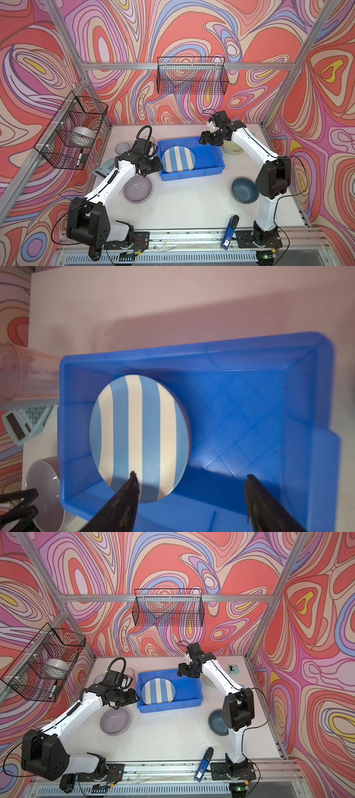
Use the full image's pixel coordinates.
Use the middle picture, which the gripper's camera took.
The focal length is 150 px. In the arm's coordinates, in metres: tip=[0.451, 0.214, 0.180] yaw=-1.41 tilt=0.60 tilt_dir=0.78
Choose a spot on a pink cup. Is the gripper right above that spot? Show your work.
Pink cup: at (26, 376)
Going straight down, the gripper lands at: (227, 432)
Error right in the image ≈ -0.275 m
Error up in the image ≈ 0.083 m
Image right, in the arm's axes = (cos(yaw), sin(yaw)) = (cos(-1.41), sin(-1.41)) = (0.160, -0.987)
Image up, in the arm's axes = (-sin(yaw), cos(yaw)) = (0.987, 0.160)
Move = error right · image right + error up · image up = -0.275 · (0.160, -0.987) + 0.083 · (0.987, 0.160) = (0.038, 0.285) m
New position = tip + move = (0.451, 0.214) + (0.038, 0.285) = (0.489, 0.499) m
Length of the move = √(0.038² + 0.285²) = 0.288 m
Lined up (within 0.02 m)? 0.288 ≥ 0.02, so no
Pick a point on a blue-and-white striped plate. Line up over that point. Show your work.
Blue-and-white striped plate: at (138, 436)
Going straight down, the gripper lands at: (227, 432)
Error right in the image ≈ -0.143 m
Error up in the image ≈ -0.009 m
Image right, in the arm's axes = (cos(yaw), sin(yaw)) = (cos(-1.41), sin(-1.41)) = (0.160, -0.987)
Image up, in the arm's axes = (-sin(yaw), cos(yaw)) = (0.987, 0.160)
Move = error right · image right + error up · image up = -0.143 · (0.160, -0.987) + (-0.009) · (0.987, 0.160) = (-0.032, 0.140) m
New position = tip + move = (0.451, 0.214) + (-0.032, 0.140) = (0.419, 0.354) m
Length of the move = √((-0.032)² + 0.140²) = 0.144 m
Lined up already (within 0.02 m)? 0.144 ≥ 0.02, so no
